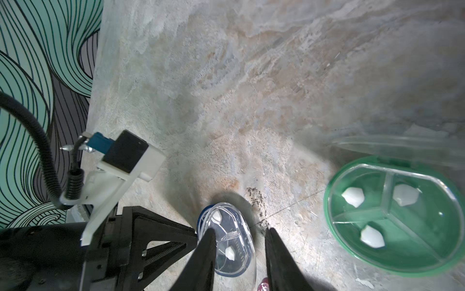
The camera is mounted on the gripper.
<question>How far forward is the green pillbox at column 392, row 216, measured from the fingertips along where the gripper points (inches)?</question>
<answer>Approx. 0.8 in</answer>
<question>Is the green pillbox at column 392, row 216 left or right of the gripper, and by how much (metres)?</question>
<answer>0.112 m to the right</answer>
